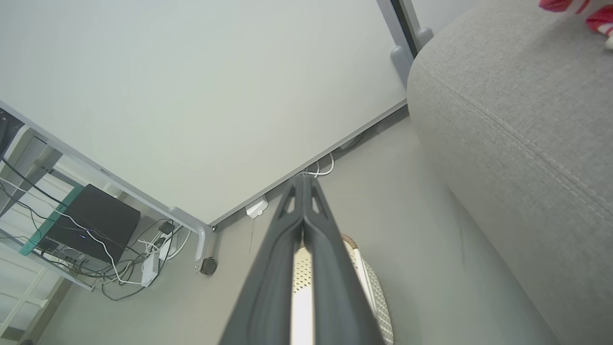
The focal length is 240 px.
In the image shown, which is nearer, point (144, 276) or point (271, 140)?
point (271, 140)

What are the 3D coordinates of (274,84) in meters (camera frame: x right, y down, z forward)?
(-0.085, -0.245, 0.657)

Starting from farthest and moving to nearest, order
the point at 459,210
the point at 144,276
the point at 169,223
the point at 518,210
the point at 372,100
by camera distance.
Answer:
1. the point at 169,223
2. the point at 144,276
3. the point at 372,100
4. the point at 459,210
5. the point at 518,210

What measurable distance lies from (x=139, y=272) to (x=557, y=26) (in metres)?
1.740

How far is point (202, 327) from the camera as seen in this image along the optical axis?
0.754m

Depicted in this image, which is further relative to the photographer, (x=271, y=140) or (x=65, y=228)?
(x=65, y=228)

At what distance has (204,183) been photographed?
0.854 metres

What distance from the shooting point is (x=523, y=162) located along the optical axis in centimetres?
19.0

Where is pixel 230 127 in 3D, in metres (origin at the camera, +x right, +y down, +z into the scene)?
(-0.229, -0.134, 0.725)

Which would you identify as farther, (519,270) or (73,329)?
(73,329)

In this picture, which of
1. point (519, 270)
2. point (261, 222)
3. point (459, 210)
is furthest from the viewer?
point (261, 222)

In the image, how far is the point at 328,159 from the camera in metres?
0.903

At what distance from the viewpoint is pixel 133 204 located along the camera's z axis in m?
2.046

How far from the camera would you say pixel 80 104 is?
0.630 m

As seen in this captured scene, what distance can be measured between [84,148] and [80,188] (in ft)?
4.062

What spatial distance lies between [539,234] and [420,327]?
344 mm

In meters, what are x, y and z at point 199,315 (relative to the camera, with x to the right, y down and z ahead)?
(-0.364, 0.506, 0.799)

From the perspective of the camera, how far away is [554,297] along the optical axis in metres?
0.189

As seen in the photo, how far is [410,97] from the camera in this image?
0.396m

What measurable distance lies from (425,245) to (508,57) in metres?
0.402

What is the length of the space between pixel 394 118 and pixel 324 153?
27.6cm

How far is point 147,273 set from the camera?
1.177 meters

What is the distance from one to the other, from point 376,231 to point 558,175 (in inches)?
18.31
